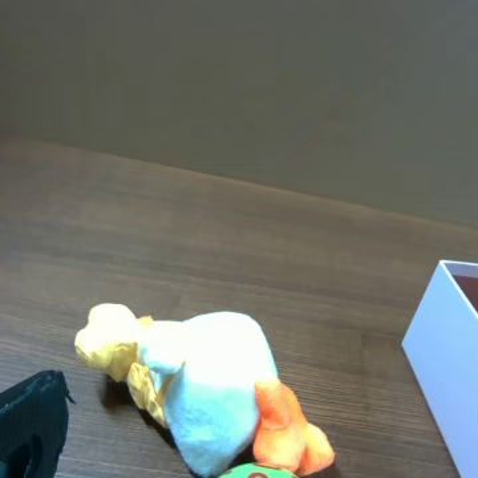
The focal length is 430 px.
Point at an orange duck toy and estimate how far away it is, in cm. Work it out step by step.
Pixel: (292, 449)
Edges: (253, 453), (303, 416)
Span in the image = sqrt((303 - 253)^2 + (453 - 416)^2) = 62 px
Real span ≈ 3.8 cm
Distance from the camera = focal length * real span / span in the image = 430 * 3.8 / 62 = 26.4 cm
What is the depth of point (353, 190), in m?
0.625
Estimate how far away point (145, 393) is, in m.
0.264
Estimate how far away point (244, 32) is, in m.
0.534
